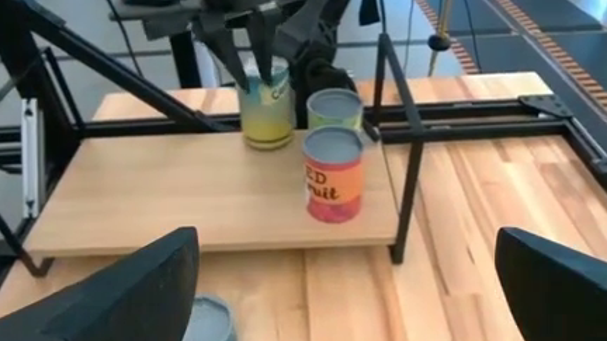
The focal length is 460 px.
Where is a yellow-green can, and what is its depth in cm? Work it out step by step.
Location: (267, 111)
Edges: (239, 109), (294, 103)
Apparent size = sqrt((294 - 239)^2 + (109 - 103)^2) = 55 px
Physical size ≈ 7.1 cm
Distance from the camera = focal length * physical size / apparent size = 460 * 7.1 / 55 = 59.4 cm
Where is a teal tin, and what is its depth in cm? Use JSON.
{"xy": [207, 336], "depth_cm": 41.8}
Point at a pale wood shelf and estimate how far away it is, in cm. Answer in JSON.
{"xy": [148, 211], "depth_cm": 51.7}
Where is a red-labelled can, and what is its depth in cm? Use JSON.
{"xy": [333, 185], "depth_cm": 45.9}
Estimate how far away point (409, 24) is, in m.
2.669
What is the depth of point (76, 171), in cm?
57.4
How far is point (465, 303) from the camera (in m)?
0.467
